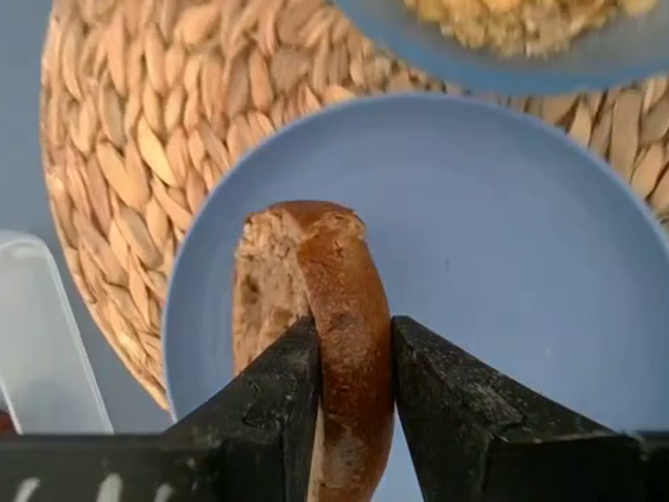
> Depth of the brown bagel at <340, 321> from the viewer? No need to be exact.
Roughly 10 centimeters.
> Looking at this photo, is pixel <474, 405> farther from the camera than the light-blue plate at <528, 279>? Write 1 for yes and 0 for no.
0
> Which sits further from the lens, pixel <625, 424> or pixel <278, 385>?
Pixel <625, 424>.
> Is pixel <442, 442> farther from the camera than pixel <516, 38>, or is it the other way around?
Pixel <516, 38>.
